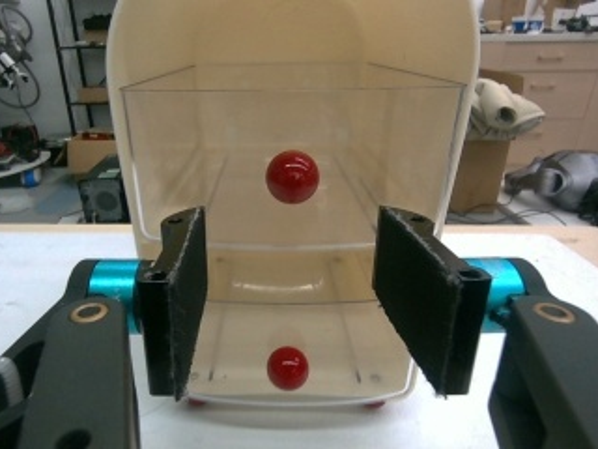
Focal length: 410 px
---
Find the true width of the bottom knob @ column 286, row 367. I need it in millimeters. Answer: 16mm.
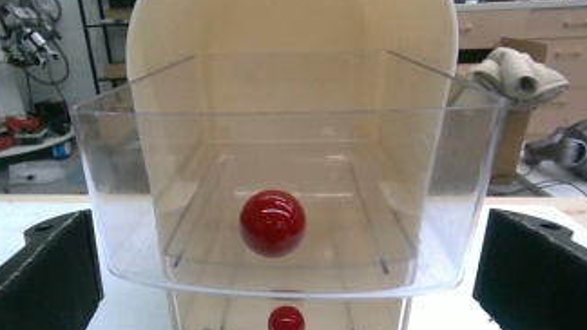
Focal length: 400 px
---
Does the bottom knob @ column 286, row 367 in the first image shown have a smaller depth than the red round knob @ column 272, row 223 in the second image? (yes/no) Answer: No.
